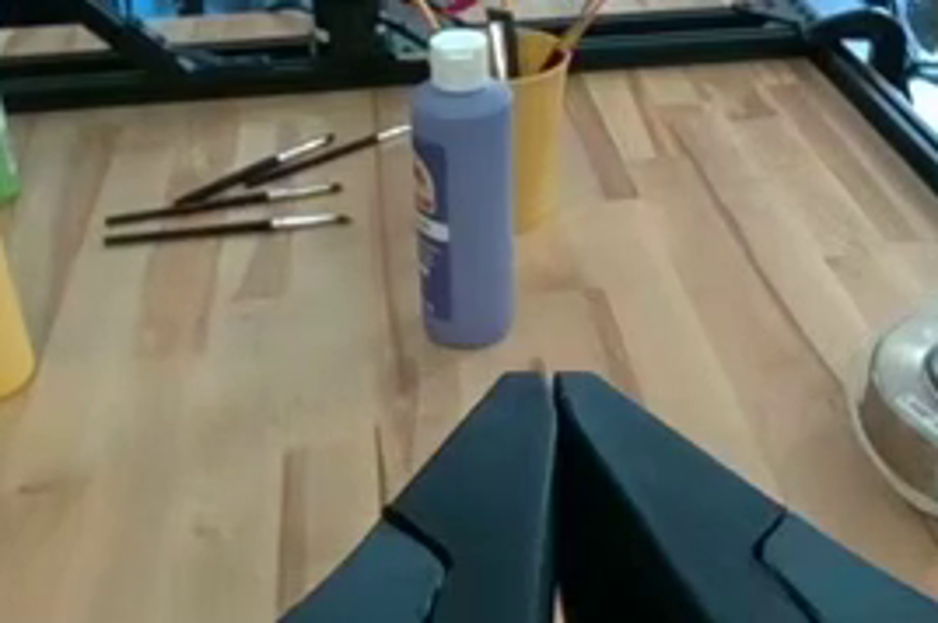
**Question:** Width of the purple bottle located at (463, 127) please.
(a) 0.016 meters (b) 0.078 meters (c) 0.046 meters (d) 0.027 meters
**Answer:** c

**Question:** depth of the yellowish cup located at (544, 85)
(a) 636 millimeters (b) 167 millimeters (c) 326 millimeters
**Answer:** a

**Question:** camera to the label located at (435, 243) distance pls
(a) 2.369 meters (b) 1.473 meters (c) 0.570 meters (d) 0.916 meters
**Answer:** c

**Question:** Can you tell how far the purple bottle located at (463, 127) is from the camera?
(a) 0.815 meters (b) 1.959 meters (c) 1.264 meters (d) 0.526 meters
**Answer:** d

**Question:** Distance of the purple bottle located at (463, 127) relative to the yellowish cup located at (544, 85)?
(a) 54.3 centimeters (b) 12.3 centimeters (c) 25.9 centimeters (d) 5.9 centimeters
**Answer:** b

